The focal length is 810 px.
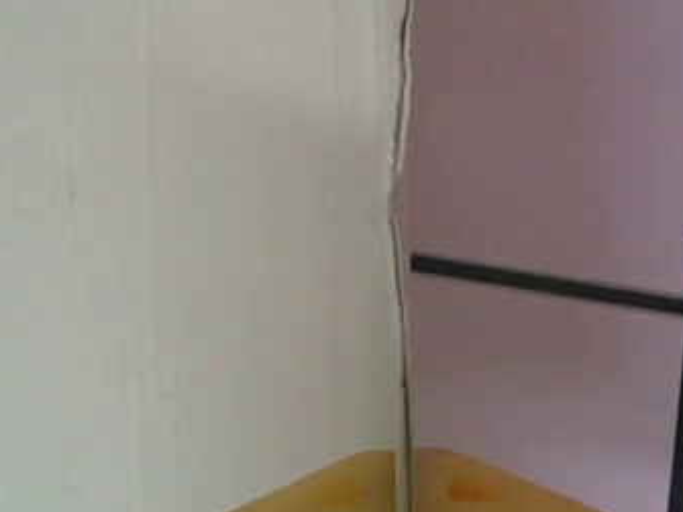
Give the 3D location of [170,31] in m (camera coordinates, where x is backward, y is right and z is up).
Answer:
(-0.162, -0.035, 0.045)

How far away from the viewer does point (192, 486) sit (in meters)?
0.156

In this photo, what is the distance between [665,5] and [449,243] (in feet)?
0.231

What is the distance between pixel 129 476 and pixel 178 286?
0.121 ft

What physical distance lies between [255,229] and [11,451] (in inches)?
2.54

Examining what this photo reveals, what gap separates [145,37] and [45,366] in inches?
2.67

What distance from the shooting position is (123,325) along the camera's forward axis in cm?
15.9

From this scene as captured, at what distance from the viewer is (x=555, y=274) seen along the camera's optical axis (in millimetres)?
162

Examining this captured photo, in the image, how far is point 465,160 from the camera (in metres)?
0.167

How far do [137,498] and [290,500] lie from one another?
87 mm

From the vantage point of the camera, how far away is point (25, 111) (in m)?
0.165

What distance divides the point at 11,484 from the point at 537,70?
0.135 metres

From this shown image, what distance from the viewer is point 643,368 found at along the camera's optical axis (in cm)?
15.8

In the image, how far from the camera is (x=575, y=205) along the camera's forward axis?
16.4 cm

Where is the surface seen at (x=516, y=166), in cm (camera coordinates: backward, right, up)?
(-16.6, 3.7, 1.9)

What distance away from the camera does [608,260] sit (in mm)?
161

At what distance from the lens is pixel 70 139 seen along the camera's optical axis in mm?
163

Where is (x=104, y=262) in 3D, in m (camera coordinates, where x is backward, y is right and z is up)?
(-0.160, -0.046, -0.001)
